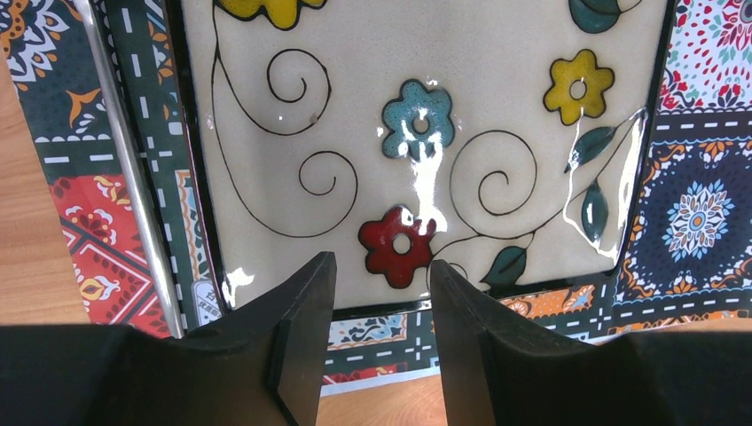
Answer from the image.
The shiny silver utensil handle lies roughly 11 centimeters from the fingertips.
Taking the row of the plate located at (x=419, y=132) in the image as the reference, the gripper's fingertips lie below it.
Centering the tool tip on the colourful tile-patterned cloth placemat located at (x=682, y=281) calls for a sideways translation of 19 centimeters right.
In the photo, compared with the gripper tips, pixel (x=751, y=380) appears lower.
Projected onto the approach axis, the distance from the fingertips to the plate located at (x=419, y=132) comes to 6 centimeters.
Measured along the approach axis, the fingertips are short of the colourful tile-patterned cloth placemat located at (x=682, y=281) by 5 centimeters.
